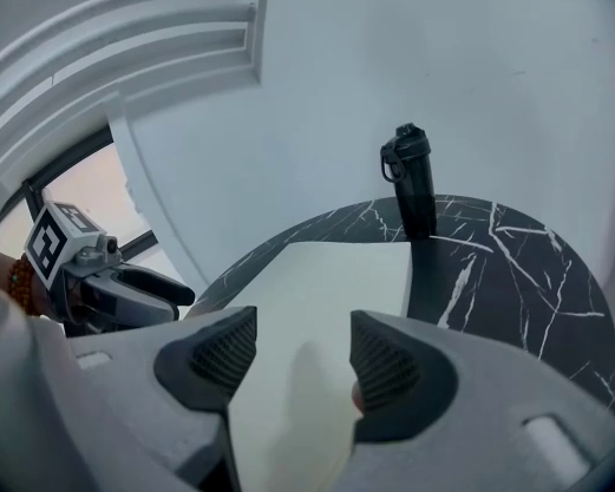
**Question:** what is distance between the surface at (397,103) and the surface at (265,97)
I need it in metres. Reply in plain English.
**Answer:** The surface at (265,97) lies at a distance from the surface at (397,103) of about 1.052 m.

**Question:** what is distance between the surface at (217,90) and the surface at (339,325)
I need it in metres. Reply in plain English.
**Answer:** The surface at (339,325) lies at a distance from the surface at (217,90) of about 1.535 m.

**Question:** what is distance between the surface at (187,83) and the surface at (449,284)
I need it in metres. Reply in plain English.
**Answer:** The surface at (449,284) lies at a distance from the surface at (187,83) of about 1.651 m.

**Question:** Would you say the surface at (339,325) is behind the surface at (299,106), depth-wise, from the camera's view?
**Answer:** no

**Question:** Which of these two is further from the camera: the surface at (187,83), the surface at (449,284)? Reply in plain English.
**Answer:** Between the surface at (187,83) and the surface at (449,284), the object deeper in the scene is the surface at (187,83).

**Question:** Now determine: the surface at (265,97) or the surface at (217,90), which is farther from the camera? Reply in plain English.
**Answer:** Comparing the surface at (217,90) and the surface at (265,97), the more distant object is the surface at (265,97).

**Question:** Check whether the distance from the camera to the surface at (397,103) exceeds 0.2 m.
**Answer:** yes

